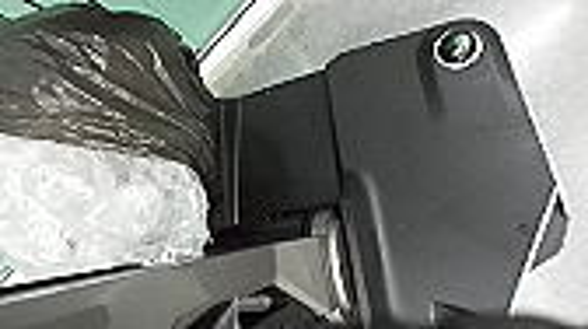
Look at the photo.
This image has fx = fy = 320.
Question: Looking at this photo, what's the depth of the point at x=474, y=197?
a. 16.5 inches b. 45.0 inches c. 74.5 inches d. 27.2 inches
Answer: a.

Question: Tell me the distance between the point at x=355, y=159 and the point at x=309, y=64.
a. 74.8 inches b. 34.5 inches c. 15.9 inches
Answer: c.

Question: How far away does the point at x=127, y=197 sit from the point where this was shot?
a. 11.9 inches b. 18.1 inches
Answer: a.

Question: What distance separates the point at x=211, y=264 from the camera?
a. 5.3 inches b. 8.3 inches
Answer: b.

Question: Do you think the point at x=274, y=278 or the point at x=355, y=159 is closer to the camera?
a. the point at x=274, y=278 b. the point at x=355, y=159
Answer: a.

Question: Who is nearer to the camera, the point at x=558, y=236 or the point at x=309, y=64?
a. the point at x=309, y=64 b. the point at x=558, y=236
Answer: b.

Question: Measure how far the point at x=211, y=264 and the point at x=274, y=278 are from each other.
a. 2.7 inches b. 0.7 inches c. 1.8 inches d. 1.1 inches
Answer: a.

